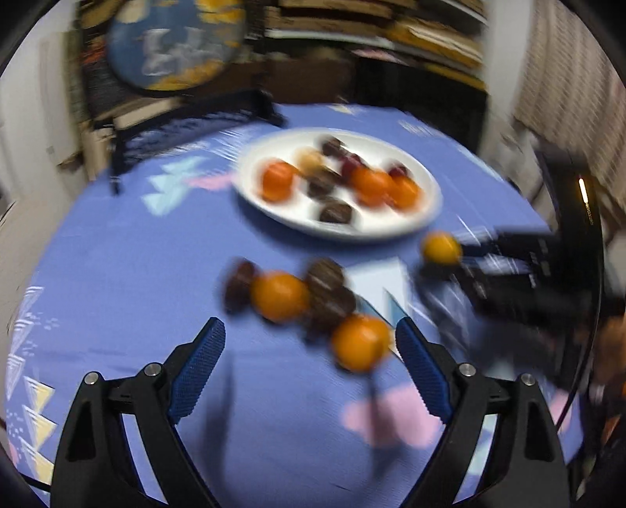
**Question:** Estimate how far from the lens the white plate is. Round it.
**Answer:** 11 in.

**Question:** Does a 0.7 in opening suffice to grasp the glossy orange at <277, 180> across its width? True or false?
**Answer:** False.

